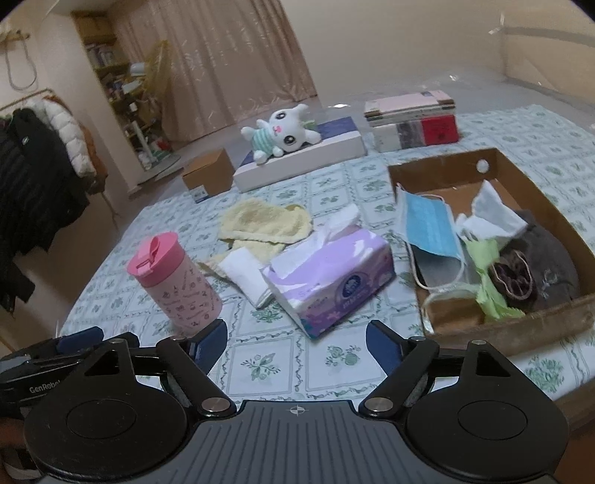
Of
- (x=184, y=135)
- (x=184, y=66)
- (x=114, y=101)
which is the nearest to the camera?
(x=114, y=101)

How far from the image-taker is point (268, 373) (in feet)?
0.97

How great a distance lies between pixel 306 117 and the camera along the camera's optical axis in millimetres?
667

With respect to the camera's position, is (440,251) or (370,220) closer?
(440,251)

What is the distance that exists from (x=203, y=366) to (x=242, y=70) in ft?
7.52

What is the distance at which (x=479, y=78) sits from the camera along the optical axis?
1.07 meters

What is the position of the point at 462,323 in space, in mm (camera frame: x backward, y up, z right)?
(-248, -68, 172)

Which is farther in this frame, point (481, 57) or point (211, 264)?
point (481, 57)

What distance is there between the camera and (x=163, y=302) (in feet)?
1.15

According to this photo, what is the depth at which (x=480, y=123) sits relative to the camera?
60.1 cm

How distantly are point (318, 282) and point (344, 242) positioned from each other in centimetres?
6.1

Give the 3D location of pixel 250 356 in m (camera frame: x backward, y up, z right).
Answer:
(-0.322, -0.120, -0.057)

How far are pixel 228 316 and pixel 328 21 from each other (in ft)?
4.76

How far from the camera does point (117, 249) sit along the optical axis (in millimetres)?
770

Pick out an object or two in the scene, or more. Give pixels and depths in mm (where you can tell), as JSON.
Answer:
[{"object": "box", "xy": [536, 320]}, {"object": "tissue pack", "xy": [331, 276], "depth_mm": 286}]

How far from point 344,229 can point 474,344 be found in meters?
0.25

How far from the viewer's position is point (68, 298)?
116.6 cm

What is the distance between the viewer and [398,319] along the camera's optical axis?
28.5 cm
